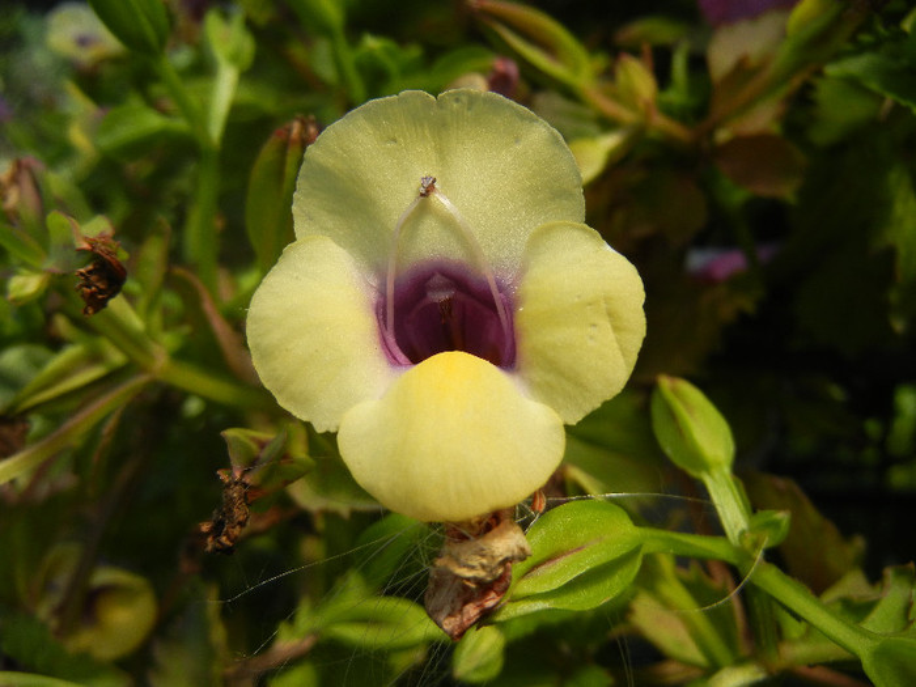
Input: Sanity check: how long is the yellow flower petal near (461, 164) really (inches)? Reply in plain English.
Output: Around 0.7in, longest side.
Input: how wide would u say the yellow lower lip petal near (450, 440) is
(Unit: inches) Reply in plain English.
Output: Maybe 0.5in.
